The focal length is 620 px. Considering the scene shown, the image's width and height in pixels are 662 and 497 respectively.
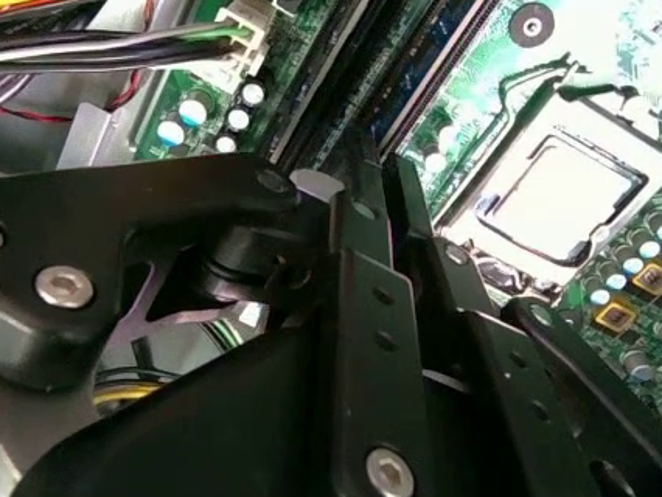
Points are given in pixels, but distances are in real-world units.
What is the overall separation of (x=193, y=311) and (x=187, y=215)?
24 mm

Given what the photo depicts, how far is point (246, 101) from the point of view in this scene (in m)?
0.17

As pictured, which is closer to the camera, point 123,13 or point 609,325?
point 123,13

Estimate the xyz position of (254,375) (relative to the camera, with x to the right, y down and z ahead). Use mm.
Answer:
(-10, 16, 78)

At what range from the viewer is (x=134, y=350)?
24.9cm

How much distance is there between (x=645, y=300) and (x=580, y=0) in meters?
0.11

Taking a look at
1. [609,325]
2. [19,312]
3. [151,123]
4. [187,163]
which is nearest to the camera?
[19,312]

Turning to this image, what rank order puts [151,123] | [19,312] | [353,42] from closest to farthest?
[19,312]
[353,42]
[151,123]

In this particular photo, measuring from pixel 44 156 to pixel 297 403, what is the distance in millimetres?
169

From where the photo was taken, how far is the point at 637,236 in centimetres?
19.3

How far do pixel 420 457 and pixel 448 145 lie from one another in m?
0.13

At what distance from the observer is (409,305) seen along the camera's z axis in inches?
3.80

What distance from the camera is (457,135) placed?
7.05 inches

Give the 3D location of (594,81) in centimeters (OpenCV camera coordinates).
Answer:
(7.4, -4.7, 17.0)

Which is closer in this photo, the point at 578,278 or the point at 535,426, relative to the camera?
the point at 535,426

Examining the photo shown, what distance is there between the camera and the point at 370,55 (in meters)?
0.16

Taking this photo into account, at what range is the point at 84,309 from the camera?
0.230ft

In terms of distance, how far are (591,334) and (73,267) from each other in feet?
0.64

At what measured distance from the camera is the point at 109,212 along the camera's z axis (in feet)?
0.28

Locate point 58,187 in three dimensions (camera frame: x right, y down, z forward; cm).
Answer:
(-3.8, -0.9, 8.5)

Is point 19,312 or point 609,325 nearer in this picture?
point 19,312

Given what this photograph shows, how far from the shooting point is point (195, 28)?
0.14 m
